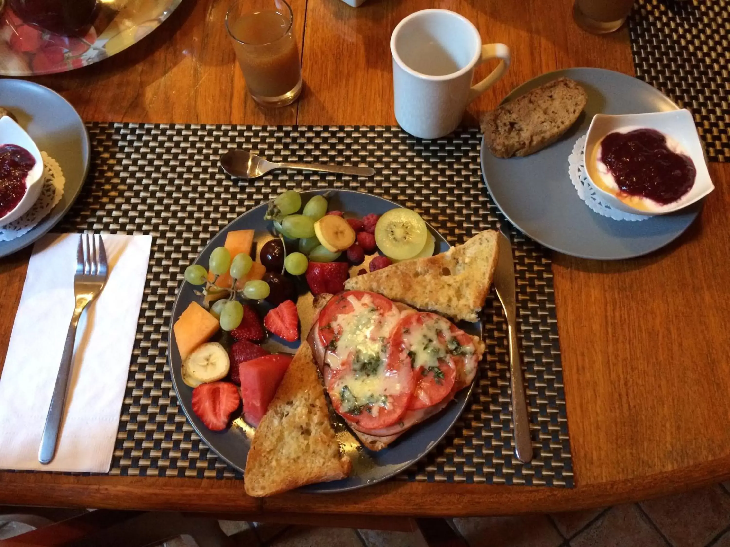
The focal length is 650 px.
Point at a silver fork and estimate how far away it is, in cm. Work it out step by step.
Position in the image: (84, 297)
Edge pixels: (42, 461), (97, 235)
Size in the image = sqrt((97 - 42)^2 + (461 - 235)^2) = 233 px
Actual size ≈ 20.6 cm
Distance = focal length * actual size / size in the image = 650 * 20.6 / 233 = 57.5 cm
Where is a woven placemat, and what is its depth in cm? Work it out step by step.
Position in the image: (209, 199)
Edge pixels: (85, 188), (559, 374)
Size in the image = sqrt((559 - 85)^2 + (374 - 188)^2) = 509 px
Actual size ≈ 47.6 cm
Distance = focal length * actual size / size in the image = 650 * 47.6 / 509 = 60.8 cm
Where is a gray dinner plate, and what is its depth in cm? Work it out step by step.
Position in the image: (239, 430)
Edge pixels: (224, 229), (390, 476)
Size in the image = sqrt((390 - 224)^2 + (476 - 229)^2) = 298 px
Actual size ≈ 23.5 cm
Distance = focal length * actual size / size in the image = 650 * 23.5 / 298 = 51.3 cm
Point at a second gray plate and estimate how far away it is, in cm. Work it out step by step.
Position in the image: (553, 189)
Edge pixels: (573, 254), (586, 68)
Size in the image = sqrt((586 - 573)^2 + (254 - 68)^2) = 186 px
Actual size ≈ 16.8 cm
Distance = focal length * actual size / size in the image = 650 * 16.8 / 186 = 58.7 cm
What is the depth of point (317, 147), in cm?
63.7
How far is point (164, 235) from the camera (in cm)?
60.7
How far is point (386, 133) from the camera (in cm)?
63.8
